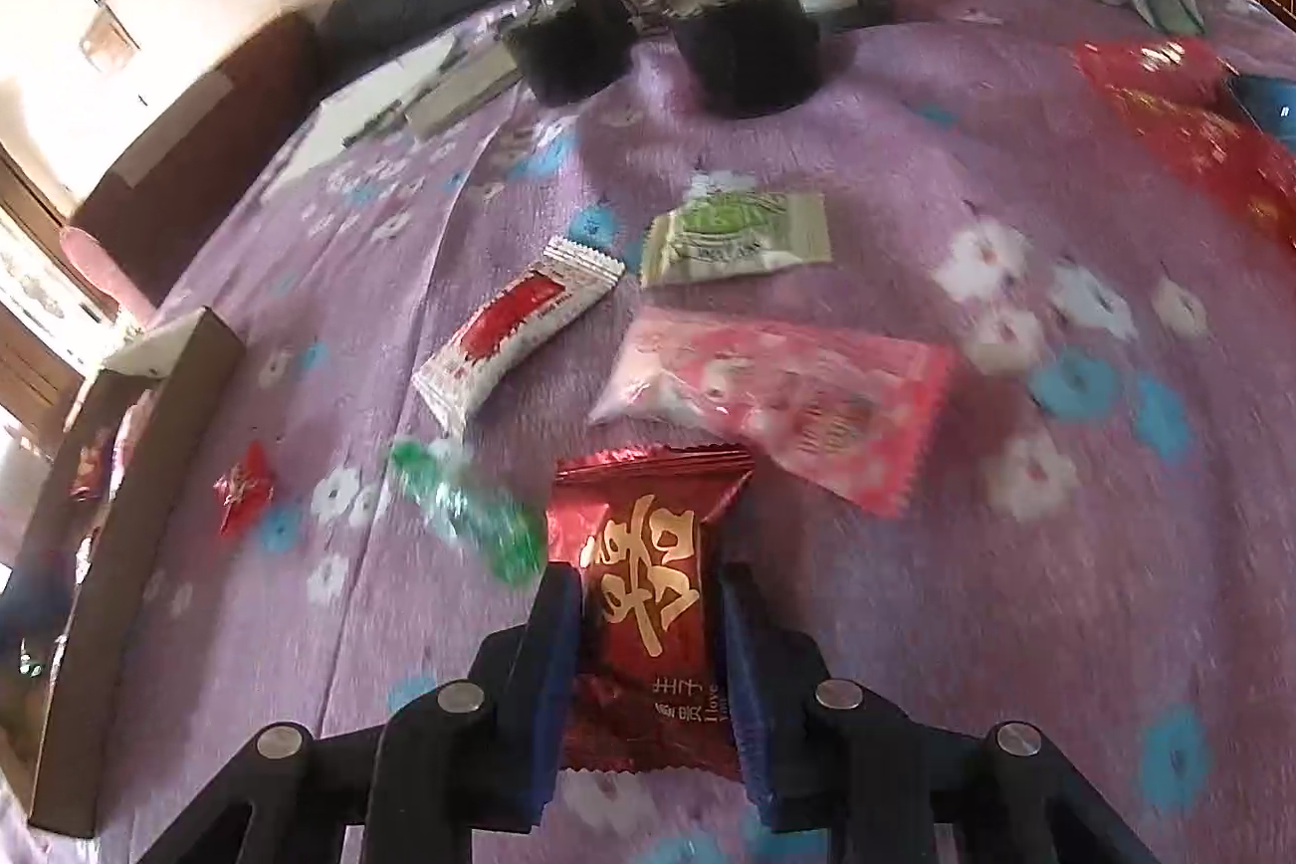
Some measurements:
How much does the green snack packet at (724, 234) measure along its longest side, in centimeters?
~5.9 cm
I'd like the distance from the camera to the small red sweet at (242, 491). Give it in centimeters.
~20.3 cm
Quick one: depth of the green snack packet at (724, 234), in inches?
~7.3 in
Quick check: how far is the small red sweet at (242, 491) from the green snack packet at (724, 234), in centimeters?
~20.3 cm
